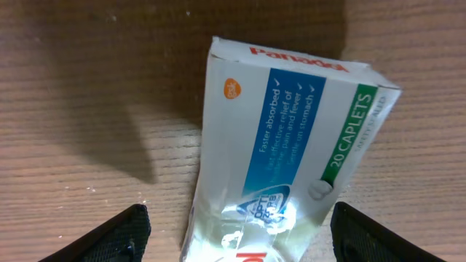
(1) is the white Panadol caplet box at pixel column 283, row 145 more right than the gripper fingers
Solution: Yes.
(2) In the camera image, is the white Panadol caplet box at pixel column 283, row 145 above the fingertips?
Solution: Yes.
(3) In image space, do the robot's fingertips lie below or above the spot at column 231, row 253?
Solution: Above.
